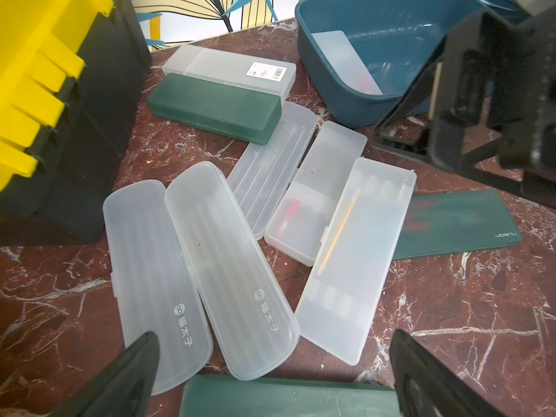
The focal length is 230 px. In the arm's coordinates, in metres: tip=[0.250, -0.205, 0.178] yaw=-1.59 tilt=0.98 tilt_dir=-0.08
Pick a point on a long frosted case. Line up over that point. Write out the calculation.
Long frosted case: at (356, 259)
Spot straight below the gripper: (260, 342)
Error right in the picture ≈ 0.100 m
Error up in the picture ≈ 0.072 m
Picture right, in the arm's axes = (cos(yaw), sin(yaw)) = (cos(-1.59), sin(-1.59)) = (-0.019, -1.000)
Picture up, in the arm's axes = (-sin(yaw), cos(yaw)) = (1.000, -0.019)
Move = error right × picture right + error up × picture up = 0.100 × (-0.019, -1.000) + 0.072 × (1.000, -0.019) = (0.070, -0.101) m
Target = tip + move = (0.250, -0.205) + (0.070, -0.101) = (0.320, -0.306) m
Distance to move = √(0.070² + (-0.101)²) = 0.123 m
Lined up before the move (within 0.02 m)? 0.123 ≥ 0.02, so no
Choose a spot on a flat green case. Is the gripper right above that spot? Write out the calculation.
Flat green case: at (457, 223)
Spot straight below the gripper: (260, 342)
Error right in the picture ≈ 0.240 m
Error up in the picture ≈ 0.120 m
Picture right, in the arm's axes = (cos(yaw), sin(yaw)) = (cos(-1.59), sin(-1.59)) = (-0.019, -1.000)
Picture up, in the arm's axes = (-sin(yaw), cos(yaw)) = (1.000, -0.019)
Move = error right × picture right + error up × picture up = 0.240 × (-0.019, -1.000) + 0.120 × (1.000, -0.019) = (0.115, -0.242) m
Target = tip + move = (0.250, -0.205) + (0.115, -0.242) = (0.365, -0.447) m
Distance to move = √(0.115² + (-0.242)²) = 0.268 m
Lined up (within 0.02 m)? 0.268 ≥ 0.02, so no
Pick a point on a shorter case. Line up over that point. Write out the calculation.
Shorter case: at (304, 202)
Spot straight below the gripper: (260, 342)
Error right in the picture ≈ 0.052 m
Error up in the picture ≈ 0.145 m
Picture right, in the arm's axes = (cos(yaw), sin(yaw)) = (cos(-1.59), sin(-1.59)) = (-0.019, -1.000)
Picture up, in the arm's axes = (-sin(yaw), cos(yaw)) = (1.000, -0.019)
Move = error right × picture right + error up × picture up = 0.052 × (-0.019, -1.000) + 0.145 × (1.000, -0.019) = (0.144, -0.055) m
Target = tip + move = (0.250, -0.205) + (0.144, -0.055) = (0.394, -0.260) m
Distance to move = √(0.144² + (-0.055)²) = 0.154 m
Lined up before the move (within 0.02 m)? 0.154 ≥ 0.02, so no
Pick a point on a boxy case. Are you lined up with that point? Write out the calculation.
Boxy case: at (229, 68)
Spot straight below the gripper: (260, 342)
Error right in the picture ≈ -0.058 m
Error up in the picture ≈ 0.360 m
Picture right, in the arm's axes = (cos(yaw), sin(yaw)) = (cos(-1.59), sin(-1.59)) = (-0.019, -1.000)
Picture up, in the arm's axes = (-sin(yaw), cos(yaw)) = (1.000, -0.019)
Move = error right × picture right + error up × picture up = -0.058 × (-0.019, -1.000) + 0.360 × (1.000, -0.019) = (0.361, 0.051) m
Target = tip + move = (0.250, -0.205) + (0.361, 0.051) = (0.611, -0.154) m
Distance to move = √(0.361² + 0.051²) = 0.365 m
Lined up (within 0.02 m)? 0.365 ≥ 0.02, so no
